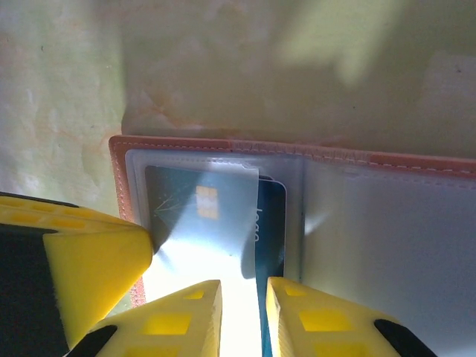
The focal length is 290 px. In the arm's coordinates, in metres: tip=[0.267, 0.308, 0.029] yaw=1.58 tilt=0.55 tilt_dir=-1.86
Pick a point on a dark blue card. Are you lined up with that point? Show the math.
Dark blue card: at (272, 216)
Spot straight below the gripper: (259, 276)
Gap right in the image ≈ 0.004 m
Gap up in the image ≈ 0.023 m
Image right, in the arm's axes = (cos(yaw), sin(yaw)) = (cos(1.58), sin(1.58)) = (-0.009, 1.000)
Image up, in the arm's axes = (-sin(yaw), cos(yaw)) = (-1.000, -0.009)
Move = gap right × image right + gap up × image up = 0.004 × (-0.009, 1.000) + 0.023 × (-1.000, -0.009) = (-0.023, 0.004) m
Goal = tip + move = (0.267, 0.308) + (-0.023, 0.004) = (0.244, 0.312) m
Length of the move = √((-0.023)² + 0.004²) = 0.023 m
Lined up (within 0.02 m)? 0.023 ≥ 0.02, so no
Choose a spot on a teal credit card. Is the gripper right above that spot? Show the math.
Teal credit card: at (186, 201)
Spot straight below the gripper: (259, 276)
Gap right in the image ≈ -0.029 m
Gap up in the image ≈ 0.023 m
Image right, in the arm's axes = (cos(yaw), sin(yaw)) = (cos(1.58), sin(1.58)) = (-0.009, 1.000)
Image up, in the arm's axes = (-sin(yaw), cos(yaw)) = (-1.000, -0.009)
Move = gap right × image right + gap up × image up = -0.029 × (-0.009, 1.000) + 0.023 × (-1.000, -0.009) = (-0.023, -0.029) m
Goal = tip + move = (0.267, 0.308) + (-0.023, -0.029) = (0.244, 0.279) m
Length of the move = √((-0.023)² + (-0.029)²) = 0.037 m
Lined up (within 0.02 m)? 0.037 ≥ 0.02, so no
